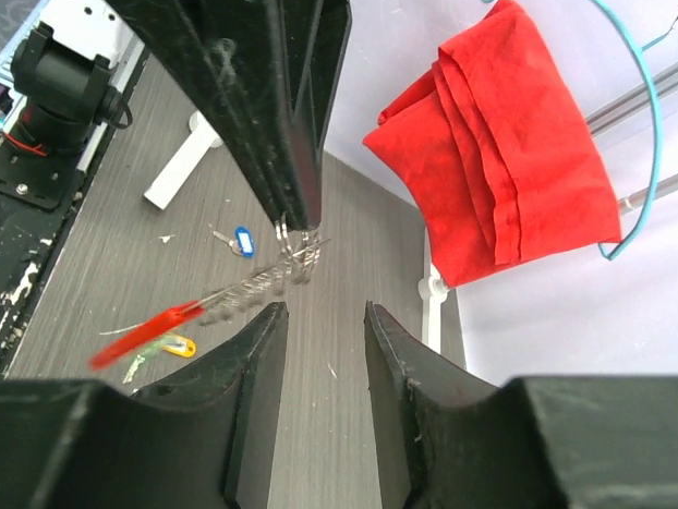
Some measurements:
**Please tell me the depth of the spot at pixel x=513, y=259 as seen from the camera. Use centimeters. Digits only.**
57.9

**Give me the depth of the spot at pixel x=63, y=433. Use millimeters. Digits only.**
33

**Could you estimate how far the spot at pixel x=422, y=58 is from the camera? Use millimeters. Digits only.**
730

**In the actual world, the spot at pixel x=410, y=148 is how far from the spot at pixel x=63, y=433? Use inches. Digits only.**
25.8

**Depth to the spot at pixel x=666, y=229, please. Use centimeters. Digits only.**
67.6

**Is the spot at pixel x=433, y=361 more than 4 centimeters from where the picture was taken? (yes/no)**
yes

